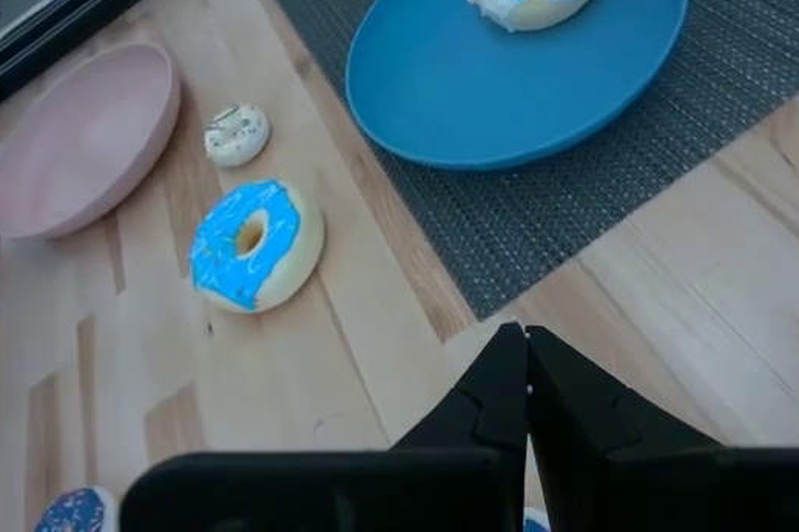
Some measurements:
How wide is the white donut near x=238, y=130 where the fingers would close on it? Close to 1.9 inches.
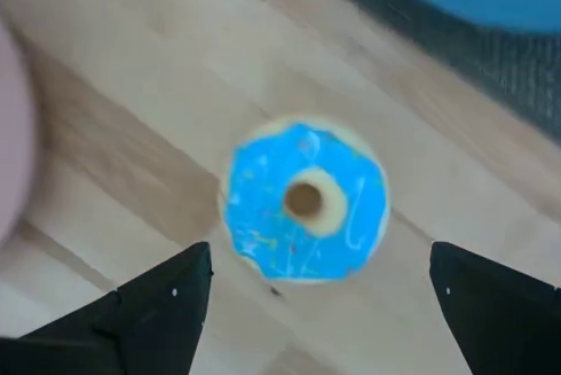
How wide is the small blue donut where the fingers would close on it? Close to 2.9 inches.
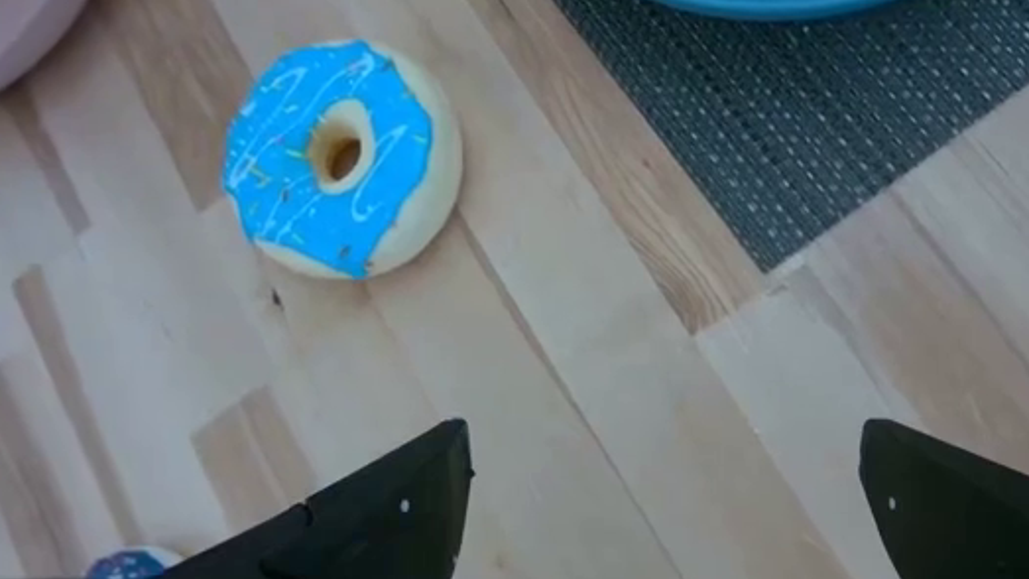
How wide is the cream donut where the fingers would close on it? Close to 3.1 inches.
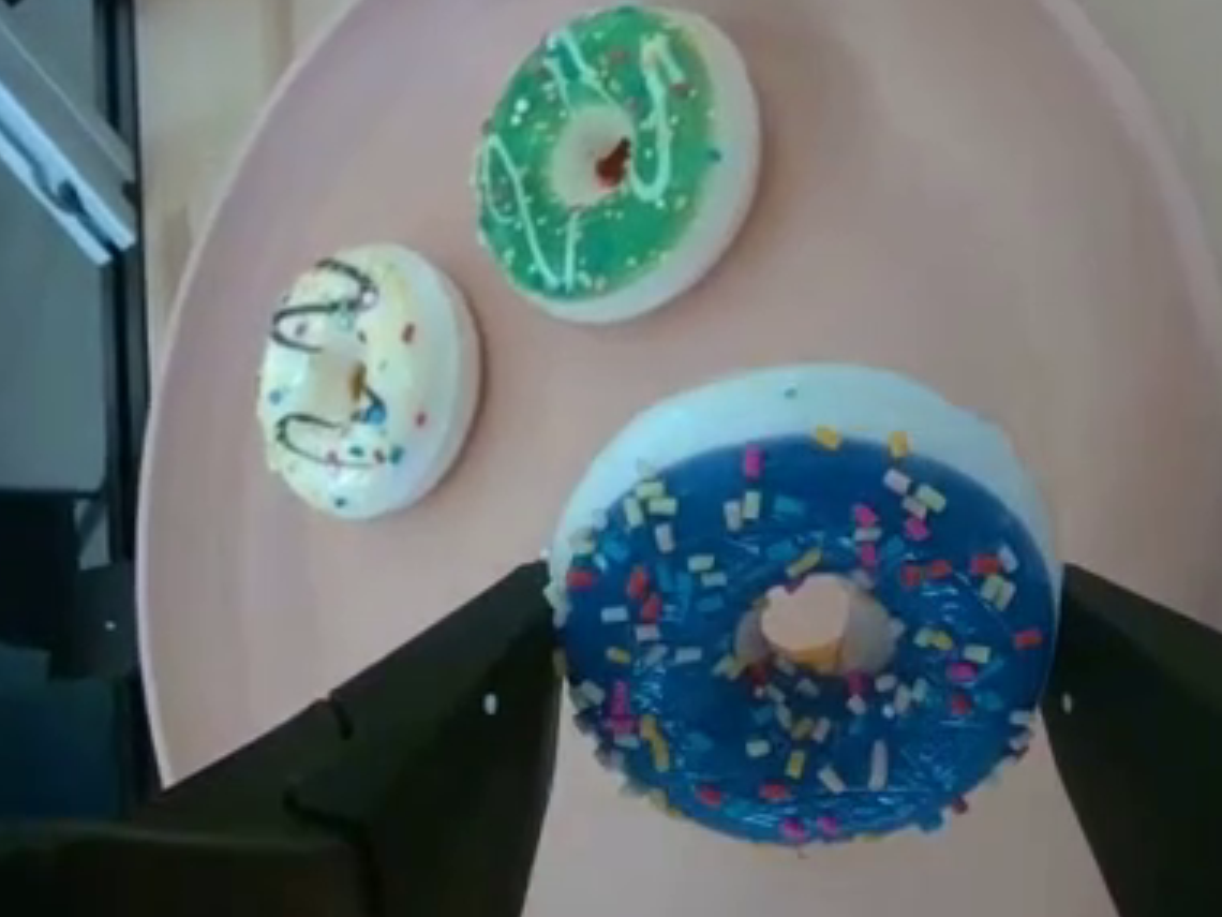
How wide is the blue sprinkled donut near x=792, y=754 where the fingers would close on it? Close to 1.7 inches.
